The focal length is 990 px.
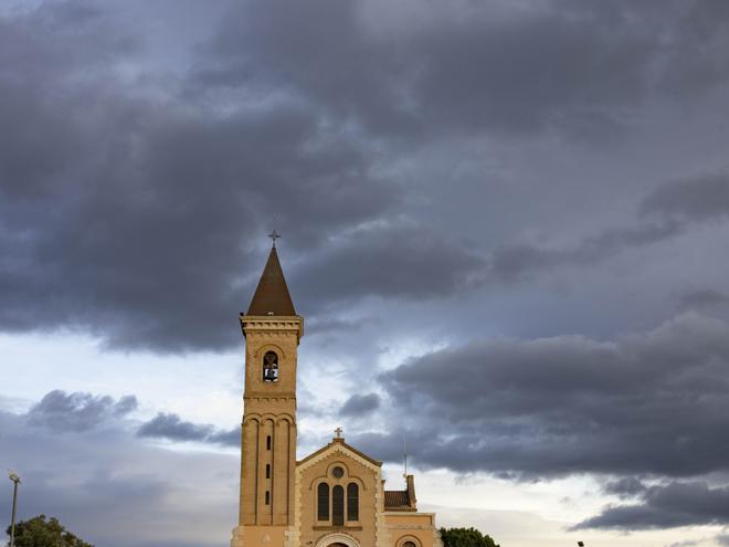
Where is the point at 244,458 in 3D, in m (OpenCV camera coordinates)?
(-8.54, 13.14, 70.03)

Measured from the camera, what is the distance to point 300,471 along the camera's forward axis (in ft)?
229

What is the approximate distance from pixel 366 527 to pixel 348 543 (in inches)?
65.5

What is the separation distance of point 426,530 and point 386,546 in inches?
126

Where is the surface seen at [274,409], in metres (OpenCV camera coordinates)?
(-6.51, 9.82, 71.09)

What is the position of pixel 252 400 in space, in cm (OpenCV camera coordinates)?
(-814, 922, 7135)

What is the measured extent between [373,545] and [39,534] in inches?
1106

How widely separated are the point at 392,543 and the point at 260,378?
15025 millimetres

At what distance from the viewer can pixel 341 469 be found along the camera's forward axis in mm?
70231

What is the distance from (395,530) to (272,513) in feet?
28.8

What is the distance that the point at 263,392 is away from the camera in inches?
2813

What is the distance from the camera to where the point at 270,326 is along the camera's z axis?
7301 cm

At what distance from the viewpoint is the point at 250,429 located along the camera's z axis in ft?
232

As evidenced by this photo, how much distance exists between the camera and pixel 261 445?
231 feet

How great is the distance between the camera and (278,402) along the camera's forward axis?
234 feet

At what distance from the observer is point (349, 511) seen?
69434 mm

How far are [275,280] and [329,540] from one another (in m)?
20.0

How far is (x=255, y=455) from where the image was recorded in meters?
70.1
